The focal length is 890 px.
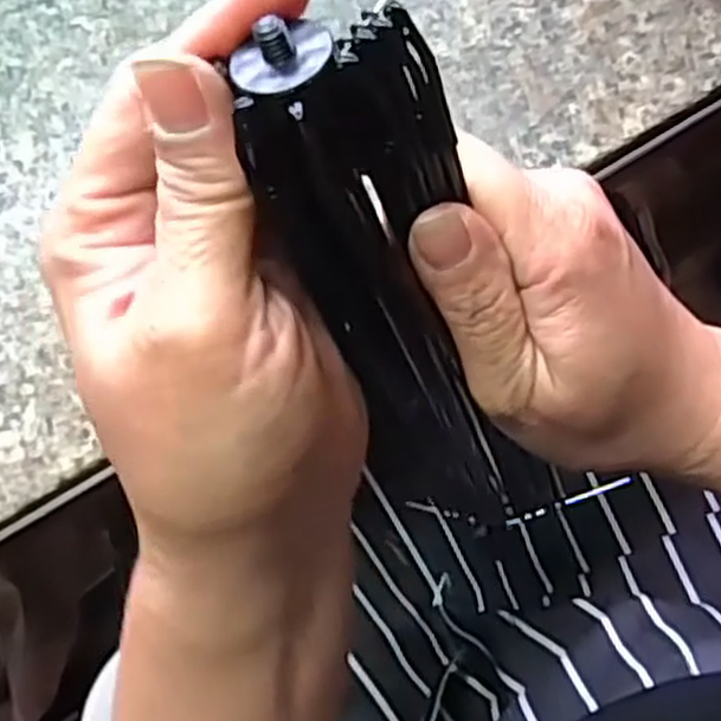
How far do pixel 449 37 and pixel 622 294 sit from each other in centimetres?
17.5

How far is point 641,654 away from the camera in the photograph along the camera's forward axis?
39.6 cm

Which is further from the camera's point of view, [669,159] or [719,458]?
[669,159]

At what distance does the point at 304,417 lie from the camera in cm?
18.5

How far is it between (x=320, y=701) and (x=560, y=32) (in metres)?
0.249

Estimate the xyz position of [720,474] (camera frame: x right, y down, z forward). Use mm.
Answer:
(99, 31, 244)

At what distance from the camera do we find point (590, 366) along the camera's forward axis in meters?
0.212

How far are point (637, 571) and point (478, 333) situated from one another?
27.9 centimetres

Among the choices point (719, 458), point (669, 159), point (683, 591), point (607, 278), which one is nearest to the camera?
point (607, 278)

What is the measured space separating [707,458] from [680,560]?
0.706ft

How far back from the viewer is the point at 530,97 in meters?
0.335

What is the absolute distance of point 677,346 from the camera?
231mm

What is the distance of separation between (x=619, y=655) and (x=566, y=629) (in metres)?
0.041

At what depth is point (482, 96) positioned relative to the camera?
338 millimetres

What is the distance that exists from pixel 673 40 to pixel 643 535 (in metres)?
0.240

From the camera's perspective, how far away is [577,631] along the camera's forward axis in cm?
43.4

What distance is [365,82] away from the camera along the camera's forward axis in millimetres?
160

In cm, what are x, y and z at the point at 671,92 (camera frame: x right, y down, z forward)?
(12.3, -10.4, 32.8)

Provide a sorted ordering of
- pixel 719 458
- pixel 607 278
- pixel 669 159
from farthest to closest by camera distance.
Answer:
pixel 669 159 > pixel 719 458 > pixel 607 278

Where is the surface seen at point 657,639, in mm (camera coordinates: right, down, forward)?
(131, 119, 400)

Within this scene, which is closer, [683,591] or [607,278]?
[607,278]

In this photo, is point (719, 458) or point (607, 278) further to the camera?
point (719, 458)

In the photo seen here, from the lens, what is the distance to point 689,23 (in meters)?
0.329
